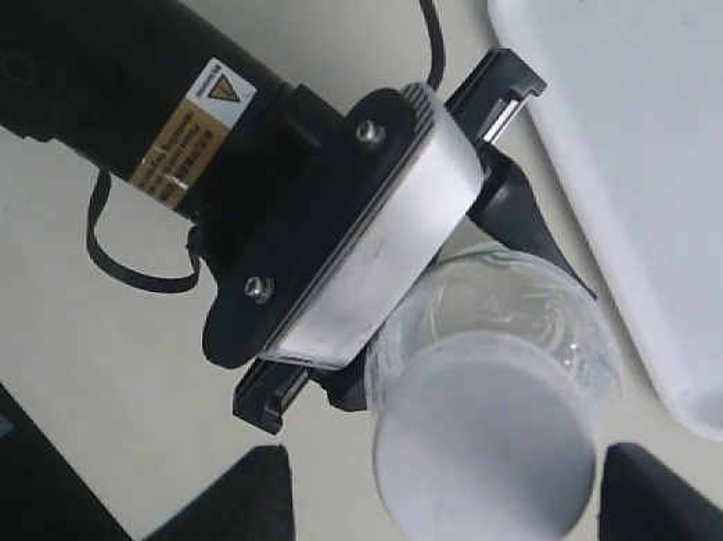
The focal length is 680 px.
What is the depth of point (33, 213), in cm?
37.9
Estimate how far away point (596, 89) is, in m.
0.336
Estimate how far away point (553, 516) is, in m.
0.115
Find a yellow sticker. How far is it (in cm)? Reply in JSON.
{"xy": [201, 118], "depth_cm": 19.6}
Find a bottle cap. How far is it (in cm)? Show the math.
Location: (484, 455)
Opposite edges: (374, 451), (593, 451)
Span in the image = 593 − 374 = 219 px
Actual span ≈ 3.7 cm
Depth = focal length × actual span / span in the image = 680 × 3.7 / 219 = 11.5 cm
